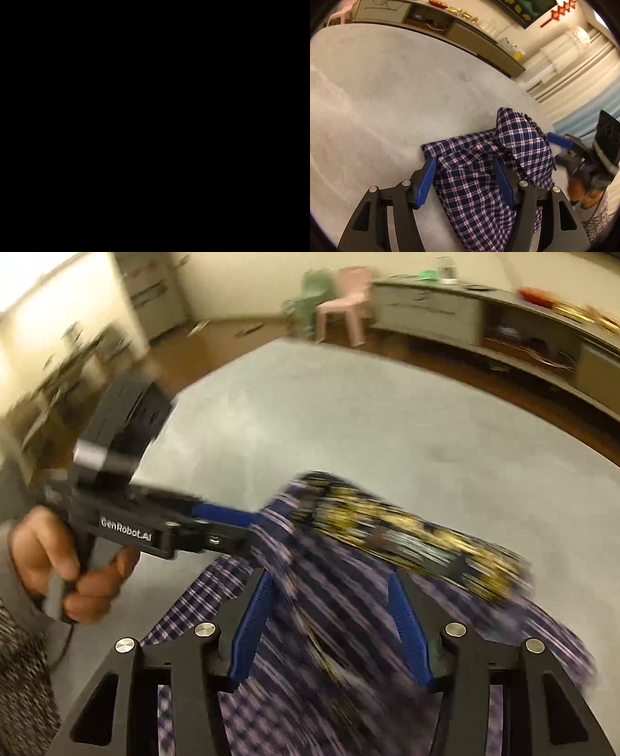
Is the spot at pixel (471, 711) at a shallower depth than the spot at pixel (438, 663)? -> yes
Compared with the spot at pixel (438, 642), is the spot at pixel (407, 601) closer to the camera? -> no
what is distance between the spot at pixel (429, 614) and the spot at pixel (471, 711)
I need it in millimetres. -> 42
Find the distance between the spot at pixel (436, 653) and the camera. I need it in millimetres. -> 69
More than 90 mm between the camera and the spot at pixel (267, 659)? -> yes
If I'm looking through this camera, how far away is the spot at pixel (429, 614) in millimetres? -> 86
